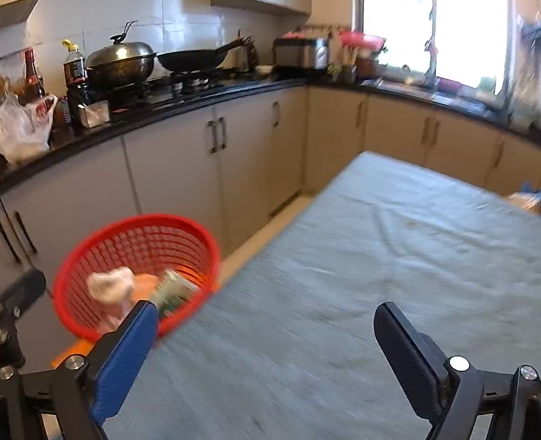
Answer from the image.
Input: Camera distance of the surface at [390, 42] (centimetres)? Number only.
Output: 155.5
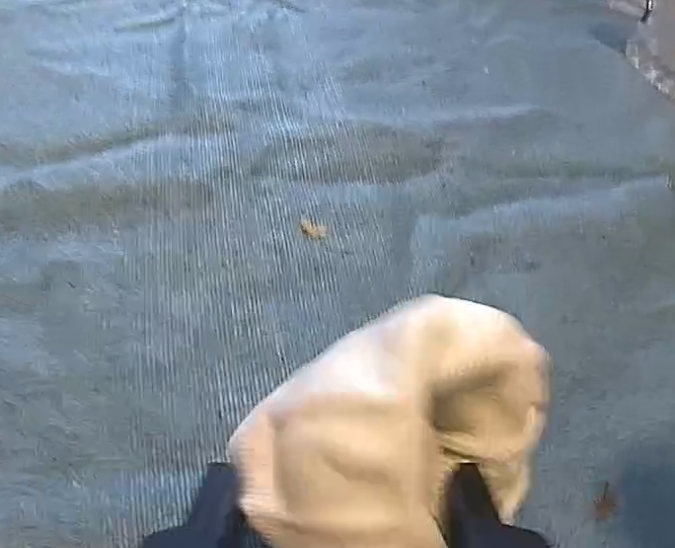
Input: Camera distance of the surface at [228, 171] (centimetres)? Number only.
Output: 20.9
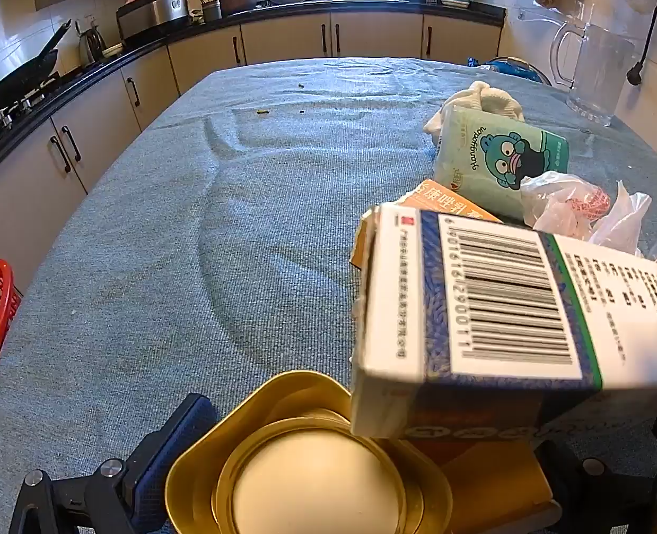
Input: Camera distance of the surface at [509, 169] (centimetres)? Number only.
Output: 15.3
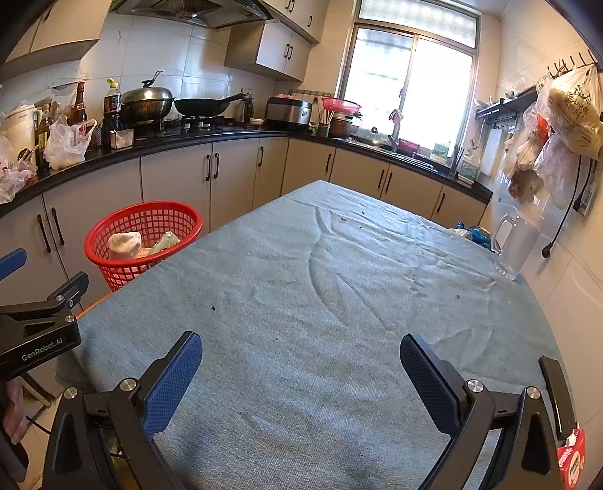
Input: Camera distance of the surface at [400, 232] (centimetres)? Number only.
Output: 49.5
